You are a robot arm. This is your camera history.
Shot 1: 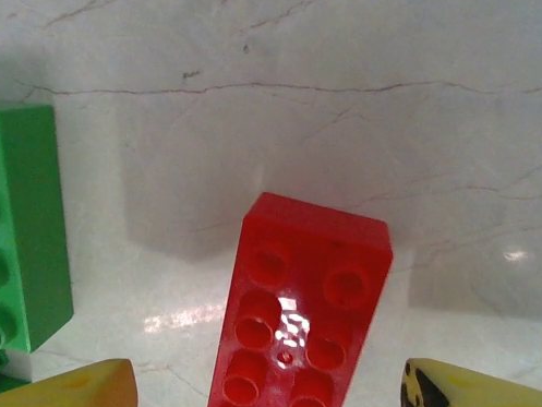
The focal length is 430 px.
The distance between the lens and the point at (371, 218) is 0.102 meters.
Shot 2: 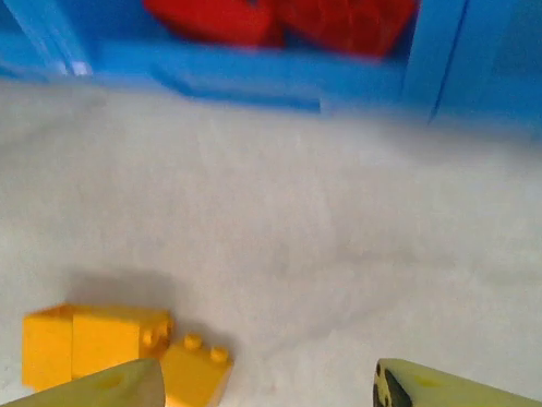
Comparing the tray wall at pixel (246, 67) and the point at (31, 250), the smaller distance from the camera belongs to the tray wall at pixel (246, 67).
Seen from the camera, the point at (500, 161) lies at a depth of 0.197 meters.
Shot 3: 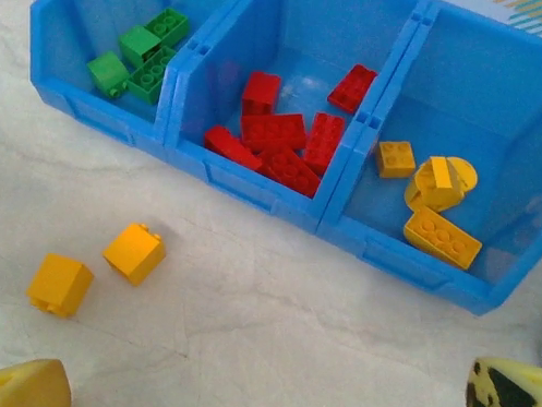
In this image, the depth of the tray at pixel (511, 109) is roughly 0.445 meters.
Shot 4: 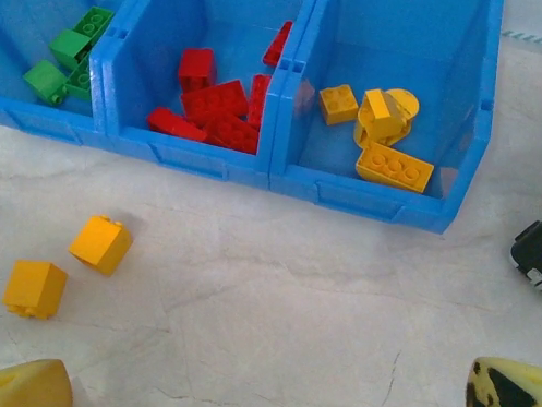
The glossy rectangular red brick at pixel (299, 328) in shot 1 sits 0.093 meters from the camera.
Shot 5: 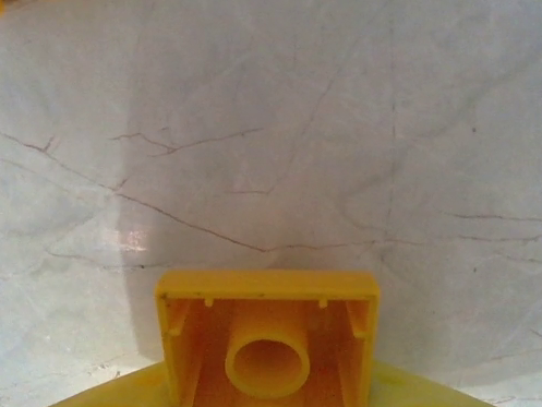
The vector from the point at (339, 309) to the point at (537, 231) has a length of 0.039 meters.
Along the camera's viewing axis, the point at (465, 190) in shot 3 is 0.401 meters out.
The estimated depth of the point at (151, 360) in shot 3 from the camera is 0.342 meters.
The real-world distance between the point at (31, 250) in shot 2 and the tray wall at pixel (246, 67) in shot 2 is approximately 0.184 meters.
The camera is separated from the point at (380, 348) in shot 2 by 0.208 meters.
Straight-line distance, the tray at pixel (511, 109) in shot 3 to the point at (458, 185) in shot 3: 0.132 meters.
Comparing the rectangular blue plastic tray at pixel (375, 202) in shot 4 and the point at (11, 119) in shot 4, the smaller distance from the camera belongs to the rectangular blue plastic tray at pixel (375, 202) in shot 4.
